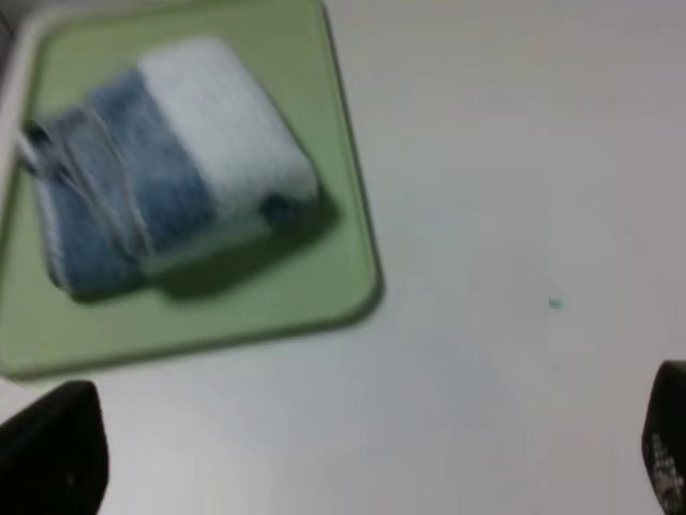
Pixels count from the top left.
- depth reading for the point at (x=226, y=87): 44 centimetres
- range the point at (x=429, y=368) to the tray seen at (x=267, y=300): 11 centimetres
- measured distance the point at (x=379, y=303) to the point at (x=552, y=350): 11 centimetres
